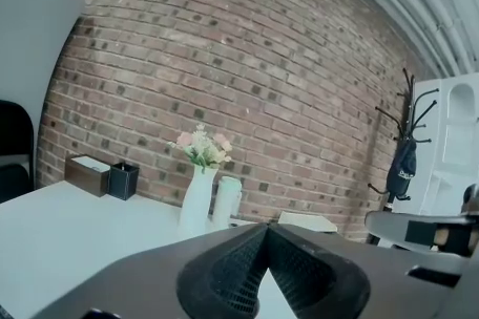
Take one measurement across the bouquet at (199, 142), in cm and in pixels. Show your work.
True size ≈ 14.1 cm
Endpoints: (186, 132), (223, 162)
Apparent size = √((223 - 186)² + (162 - 132)²) = 48 px
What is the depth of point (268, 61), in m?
0.670
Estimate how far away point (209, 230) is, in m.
0.526
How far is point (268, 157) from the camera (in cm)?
71.3
